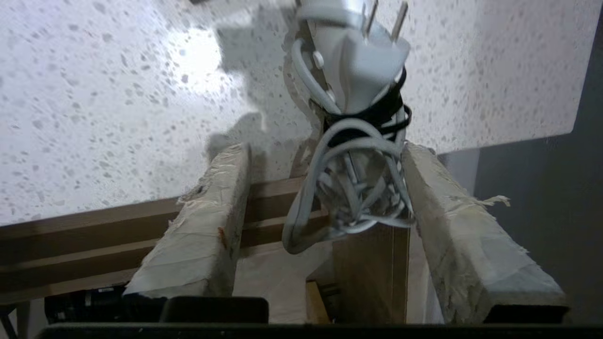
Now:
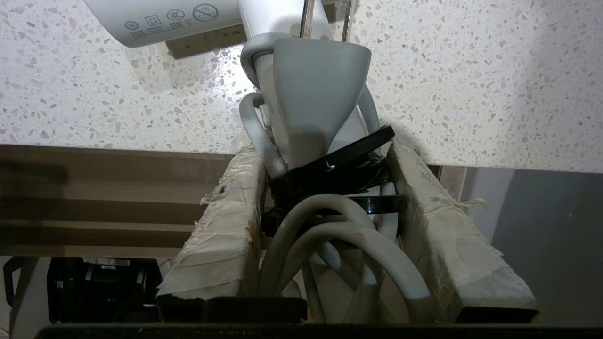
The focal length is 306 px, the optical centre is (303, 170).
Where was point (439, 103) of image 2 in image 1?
hidden
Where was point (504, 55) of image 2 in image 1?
[448, 33]
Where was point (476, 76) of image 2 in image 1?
[422, 62]
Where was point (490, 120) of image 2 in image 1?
[444, 105]
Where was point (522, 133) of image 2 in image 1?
[479, 111]
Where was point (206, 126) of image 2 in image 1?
[138, 177]
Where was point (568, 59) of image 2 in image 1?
[515, 25]
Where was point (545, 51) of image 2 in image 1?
[490, 21]
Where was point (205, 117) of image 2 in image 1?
[135, 168]
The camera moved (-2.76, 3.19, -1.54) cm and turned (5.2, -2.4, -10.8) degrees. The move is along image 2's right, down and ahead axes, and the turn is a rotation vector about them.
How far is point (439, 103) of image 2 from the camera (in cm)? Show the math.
Same point in image 1: hidden, so can't triangulate
Depth by eye ≈ 22.4 cm
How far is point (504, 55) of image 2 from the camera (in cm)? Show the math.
Same point in image 1: (448, 33)
Lens distortion: small
Corrected for the turn = (448, 33) rotated by (-5.2, 2.4, 10.8) degrees = (480, 92)
Parallax in y = 92 - 55 = 37 px
Pixels from centre = 92 - 170 = -78 px
Depth = (focal length * move down - pixels from centre * move ahead) / parallax = (306 * 3.19 - (-78) * (-1.54)) / 37 = (976.14 - 120.12) / 37 = 856.02 / 37 = 23.1 cm
